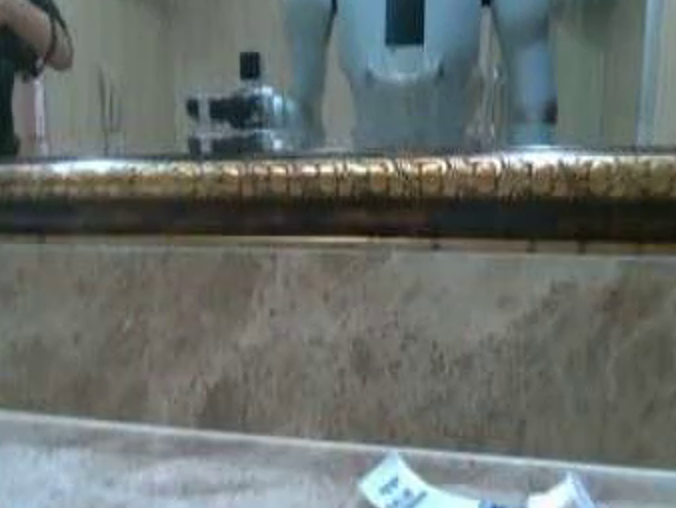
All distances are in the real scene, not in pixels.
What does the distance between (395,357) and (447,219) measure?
0.09 m

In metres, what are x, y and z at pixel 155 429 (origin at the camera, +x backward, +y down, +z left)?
(-0.564, 0.117, 0.163)

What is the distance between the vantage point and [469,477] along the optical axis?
18.88 inches

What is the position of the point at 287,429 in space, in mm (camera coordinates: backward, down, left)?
(-540, 111, 43)

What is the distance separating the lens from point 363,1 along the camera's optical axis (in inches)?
50.73

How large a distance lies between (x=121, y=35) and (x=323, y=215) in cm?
228.0

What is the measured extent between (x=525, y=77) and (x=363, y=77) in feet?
1.04

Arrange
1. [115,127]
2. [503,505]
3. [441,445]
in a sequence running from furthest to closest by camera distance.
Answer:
[115,127] > [441,445] > [503,505]

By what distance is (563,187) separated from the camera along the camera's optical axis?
1.577 ft

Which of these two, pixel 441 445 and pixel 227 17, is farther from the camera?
pixel 227 17

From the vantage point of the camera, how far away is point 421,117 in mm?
1278

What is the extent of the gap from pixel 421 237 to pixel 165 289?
8.66 inches

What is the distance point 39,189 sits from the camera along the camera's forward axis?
22.46 inches

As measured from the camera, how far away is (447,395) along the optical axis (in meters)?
0.51

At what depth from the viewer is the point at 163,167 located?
543 mm

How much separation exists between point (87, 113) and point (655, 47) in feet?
5.91

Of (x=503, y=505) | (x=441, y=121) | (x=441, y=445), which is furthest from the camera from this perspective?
(x=441, y=121)

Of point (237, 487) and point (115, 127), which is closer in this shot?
point (237, 487)

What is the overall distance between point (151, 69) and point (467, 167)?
248.7 centimetres

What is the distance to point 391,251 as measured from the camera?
51.7 cm

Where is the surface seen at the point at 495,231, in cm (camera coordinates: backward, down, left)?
(-49.9, -1.2, -11.7)

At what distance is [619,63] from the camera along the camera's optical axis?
2603 millimetres

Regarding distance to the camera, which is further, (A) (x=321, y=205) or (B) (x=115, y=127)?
(B) (x=115, y=127)
